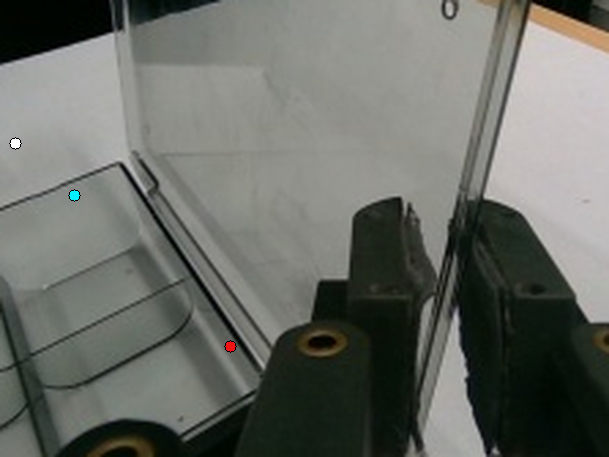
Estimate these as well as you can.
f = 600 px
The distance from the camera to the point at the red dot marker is 232 mm.
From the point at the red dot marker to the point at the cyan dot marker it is 87 mm.
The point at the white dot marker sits 365 mm from the camera.
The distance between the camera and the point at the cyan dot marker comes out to 250 mm.
